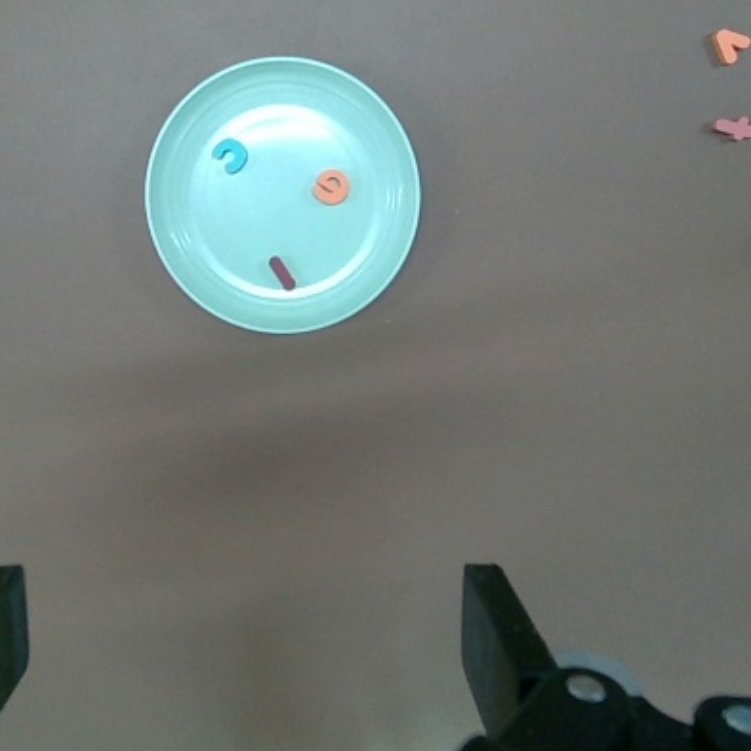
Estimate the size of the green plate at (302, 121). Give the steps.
True span ≈ 19.7 cm
Opposite edges: (185, 98), (379, 292)
Span in the image = √((379 − 185)² + (292 − 98)²) = 274 px
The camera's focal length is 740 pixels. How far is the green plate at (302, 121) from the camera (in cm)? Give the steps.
Depth = focal length × true span ÷ span in the image = 740 × 19.7 ÷ 274 = 53.2 cm
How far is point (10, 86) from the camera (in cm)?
53.6
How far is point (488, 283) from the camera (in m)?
0.57
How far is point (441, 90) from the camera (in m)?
0.55
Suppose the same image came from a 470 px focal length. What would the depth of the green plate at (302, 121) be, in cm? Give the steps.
Depth = focal length × true span ÷ span in the image = 470 × 19.7 ÷ 274 = 33.8 cm
